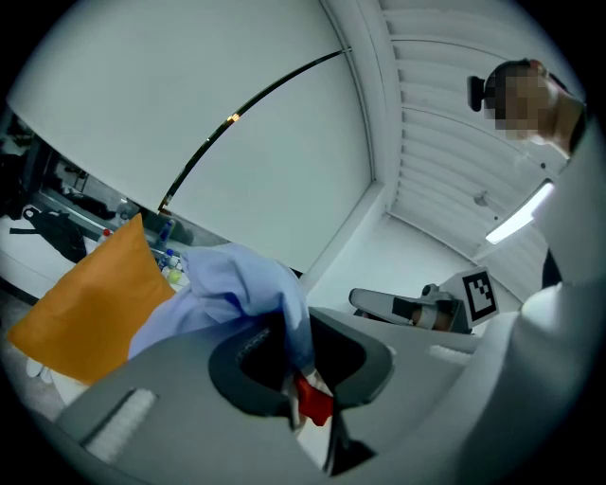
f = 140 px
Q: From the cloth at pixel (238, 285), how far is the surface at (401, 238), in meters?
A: They're about 2.88 meters apart.
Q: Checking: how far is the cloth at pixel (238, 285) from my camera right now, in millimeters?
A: It's roughly 84 millimeters from the lens.
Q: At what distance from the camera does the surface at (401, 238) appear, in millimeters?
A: About 2297 millimeters.
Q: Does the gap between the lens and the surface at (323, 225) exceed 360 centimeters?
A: No
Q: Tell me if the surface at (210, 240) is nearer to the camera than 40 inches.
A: No
